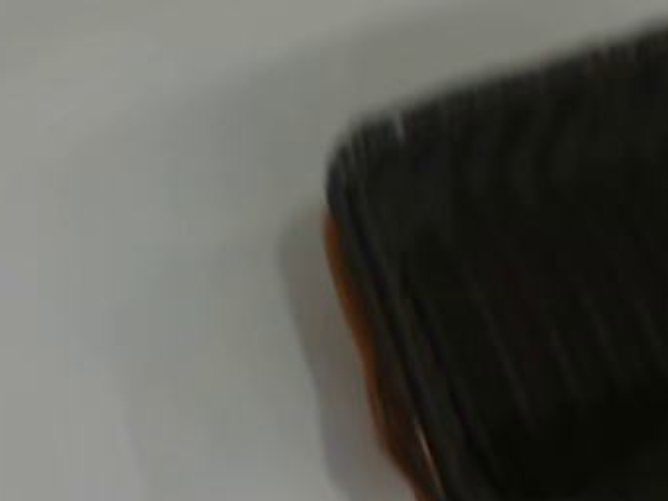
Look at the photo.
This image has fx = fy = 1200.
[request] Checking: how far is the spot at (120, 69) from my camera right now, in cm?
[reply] 64.2cm
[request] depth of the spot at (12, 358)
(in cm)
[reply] 59.1cm
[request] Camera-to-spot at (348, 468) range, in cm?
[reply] 58.8cm
